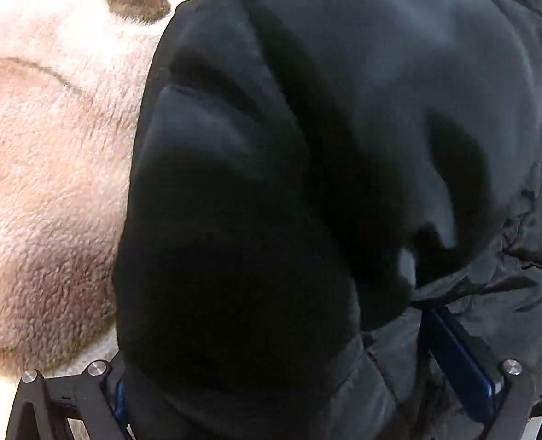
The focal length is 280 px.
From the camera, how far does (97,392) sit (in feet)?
0.196

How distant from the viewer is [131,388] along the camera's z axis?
0.060 m

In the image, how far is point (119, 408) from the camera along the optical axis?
5.7 centimetres

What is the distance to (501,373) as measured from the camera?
0.054 meters

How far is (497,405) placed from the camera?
0.149 ft
